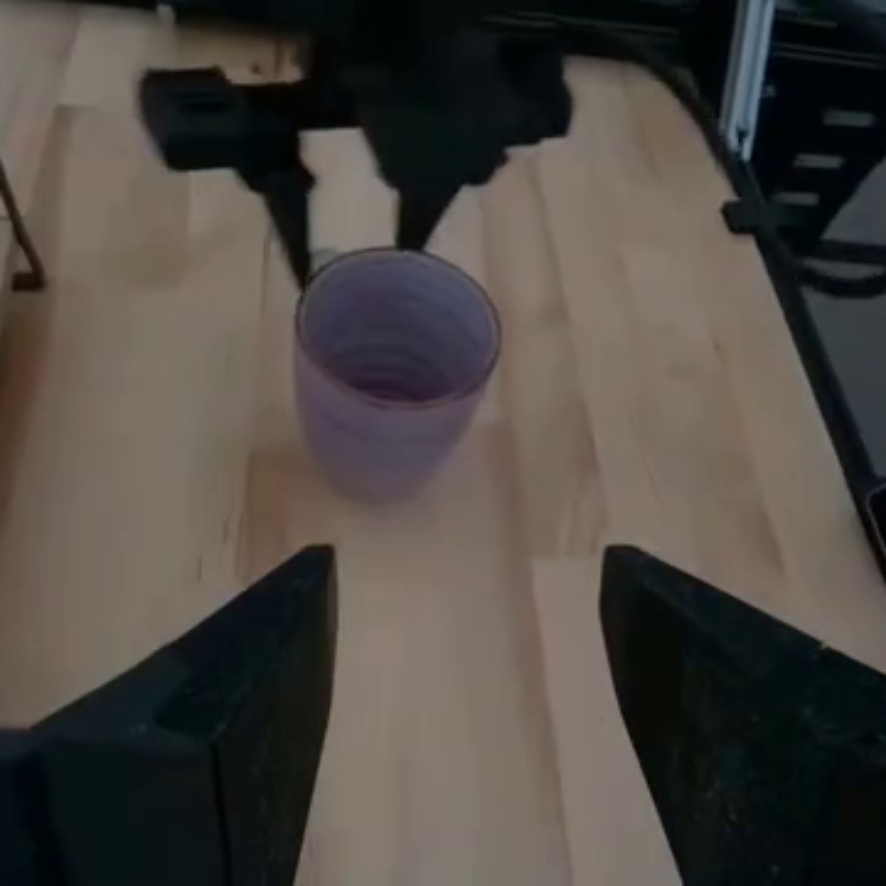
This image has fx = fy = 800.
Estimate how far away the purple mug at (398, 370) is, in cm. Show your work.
Physical span ~ 11.8 cm
Edge pixels: (398, 252), (398, 498)
Span in pixels = 498 - 252 = 246 px
Distance = focal length * physical span / span in pixels = 800 * 11.8 / 246 = 38.4 cm
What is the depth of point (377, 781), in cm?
33.7
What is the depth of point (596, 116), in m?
0.609
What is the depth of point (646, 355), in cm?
48.8
